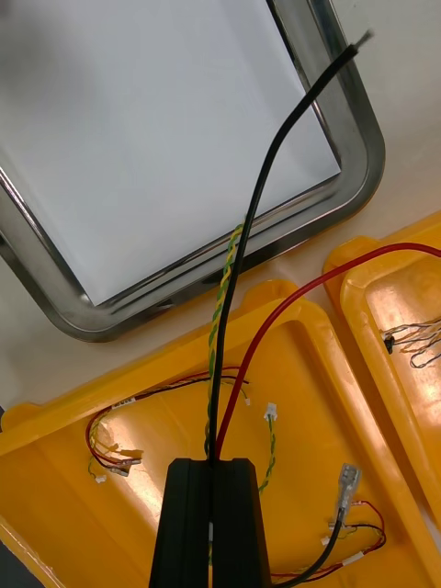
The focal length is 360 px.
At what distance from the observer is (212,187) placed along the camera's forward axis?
0.259 m

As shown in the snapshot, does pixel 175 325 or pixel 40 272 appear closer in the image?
pixel 40 272

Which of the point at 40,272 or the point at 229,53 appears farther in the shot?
the point at 40,272

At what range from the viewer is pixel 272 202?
261 mm

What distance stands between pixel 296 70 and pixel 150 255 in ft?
0.527

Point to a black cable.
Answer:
(263,175)

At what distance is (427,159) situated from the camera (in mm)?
254

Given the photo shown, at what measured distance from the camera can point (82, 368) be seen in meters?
0.316

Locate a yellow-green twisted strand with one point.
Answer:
(221,303)

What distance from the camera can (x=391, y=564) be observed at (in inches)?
14.12

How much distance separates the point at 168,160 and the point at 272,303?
0.125m

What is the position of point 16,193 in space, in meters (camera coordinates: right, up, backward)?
(-0.143, 0.074, -0.264)

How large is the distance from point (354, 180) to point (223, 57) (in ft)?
0.382

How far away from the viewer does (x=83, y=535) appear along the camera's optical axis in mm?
342

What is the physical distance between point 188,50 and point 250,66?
0.135 ft

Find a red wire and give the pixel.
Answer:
(267, 322)

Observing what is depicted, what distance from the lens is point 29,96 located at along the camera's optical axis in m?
0.243

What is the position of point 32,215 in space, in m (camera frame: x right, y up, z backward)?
(-0.134, 0.058, -0.268)

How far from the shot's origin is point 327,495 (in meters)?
0.347

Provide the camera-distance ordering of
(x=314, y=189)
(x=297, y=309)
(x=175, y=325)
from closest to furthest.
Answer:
(x=297, y=309) → (x=314, y=189) → (x=175, y=325)
